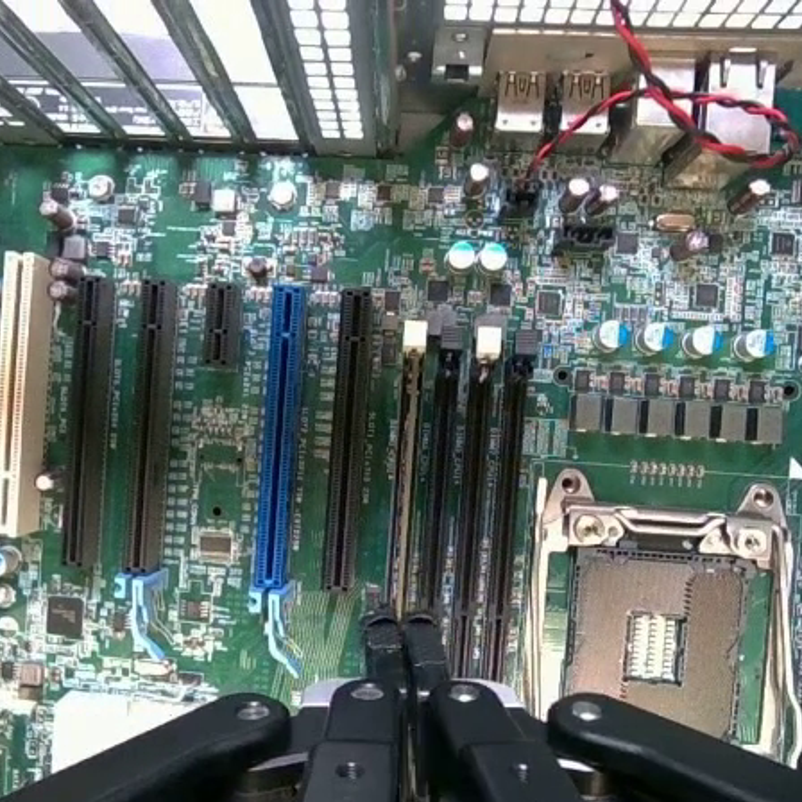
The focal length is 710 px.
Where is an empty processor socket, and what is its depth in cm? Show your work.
Position in the image: (657, 627)
Opposite edges: (572, 634), (736, 649)
Size in pixels = √((736 - 572)² + (649 - 634)²) = 165 px
Physical size ≈ 4.8 cm
Depth = focal length × physical size / size in pixels = 710 × 4.8 / 165 = 20.7 cm
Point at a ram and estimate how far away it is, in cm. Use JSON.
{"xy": [407, 457], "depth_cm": 21.1}
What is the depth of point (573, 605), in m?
0.209
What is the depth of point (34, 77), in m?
0.181
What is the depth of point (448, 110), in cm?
21.3
